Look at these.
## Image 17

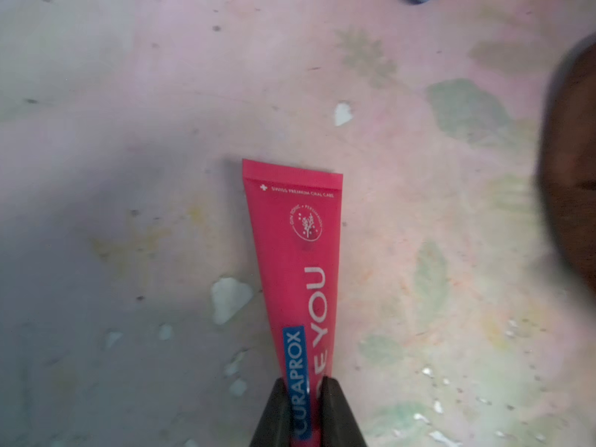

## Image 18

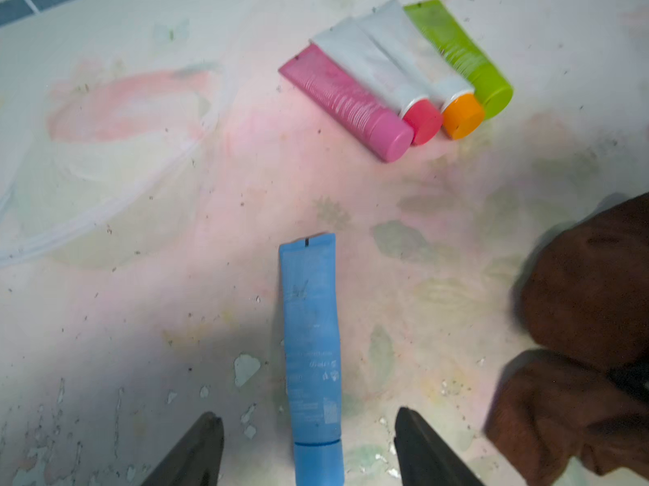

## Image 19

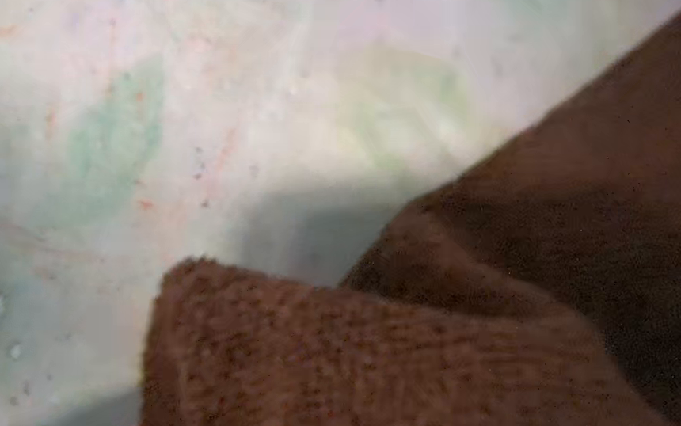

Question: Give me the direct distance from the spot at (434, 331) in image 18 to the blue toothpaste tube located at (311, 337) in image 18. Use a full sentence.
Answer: The real-world distance between the spot at (434, 331) in image 18 and the blue toothpaste tube located at (311, 337) in image 18 is approximately 8.9 cm.

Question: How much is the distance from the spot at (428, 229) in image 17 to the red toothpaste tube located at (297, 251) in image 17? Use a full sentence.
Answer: The straight-line distance between the spot at (428, 229) in image 17 and the red toothpaste tube located at (297, 251) in image 17 is 6.8 cm.

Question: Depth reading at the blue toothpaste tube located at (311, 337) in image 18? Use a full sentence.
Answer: From the look of it, the blue toothpaste tube located at (311, 337) in image 18 is 16.8 cm from the camera.

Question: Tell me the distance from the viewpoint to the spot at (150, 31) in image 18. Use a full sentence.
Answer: The distance between the camera and the spot at (150, 31) in image 18 comes out to 29.9 cm.

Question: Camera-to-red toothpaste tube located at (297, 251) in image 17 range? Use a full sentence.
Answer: Looking through the camera, the red toothpaste tube located at (297, 251) in image 17 is about 9.6 cm away.

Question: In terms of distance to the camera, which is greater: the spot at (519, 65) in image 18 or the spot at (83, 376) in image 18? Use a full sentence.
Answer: As for the spot at (519, 65) in image 18 and the spot at (83, 376) in image 18, the farther away is the spot at (519, 65) in image 18.

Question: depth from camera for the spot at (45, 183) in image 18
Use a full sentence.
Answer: The distance between the lens and the spot at (45, 183) in image 18 is 23.3 cm.

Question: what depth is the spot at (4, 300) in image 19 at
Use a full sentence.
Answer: Measured from the camera, the spot at (4, 300) in image 19 is 11.5 cm away.

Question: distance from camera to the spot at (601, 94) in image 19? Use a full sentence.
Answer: Relative to the camera, the spot at (601, 94) in image 19 sits at a depth of 8.7 cm.

